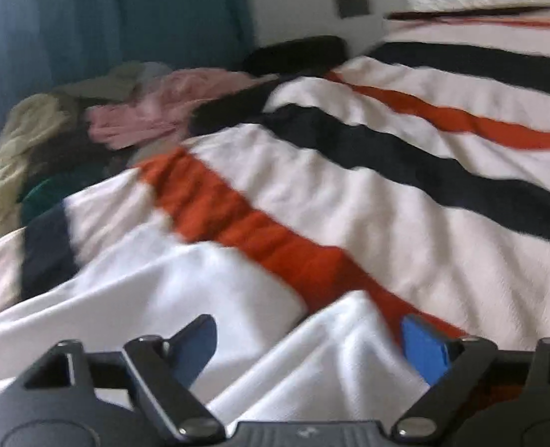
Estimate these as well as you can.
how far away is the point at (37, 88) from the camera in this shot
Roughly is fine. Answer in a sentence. In this image, the depth of the point at (37, 88) is roughly 1.22 meters.
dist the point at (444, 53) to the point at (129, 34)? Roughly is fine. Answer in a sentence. The distance of the point at (444, 53) from the point at (129, 34) is about 1.35 meters.
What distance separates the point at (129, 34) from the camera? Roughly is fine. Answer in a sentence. The estimated depth of the point at (129, 34) from the camera is 1.42 meters.
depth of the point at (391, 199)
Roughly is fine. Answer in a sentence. From the lens, the point at (391, 199) is about 0.33 meters away.
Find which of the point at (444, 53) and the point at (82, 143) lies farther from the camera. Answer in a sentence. Looking at the point at (444, 53) and the point at (82, 143), the one further back is the point at (82, 143).
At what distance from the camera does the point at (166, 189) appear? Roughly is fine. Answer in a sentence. From the viewpoint of this photo, the point at (166, 189) is 0.45 meters away.
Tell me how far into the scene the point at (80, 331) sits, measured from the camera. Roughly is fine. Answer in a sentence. The distance between the camera and the point at (80, 331) comes out to 0.25 meters.
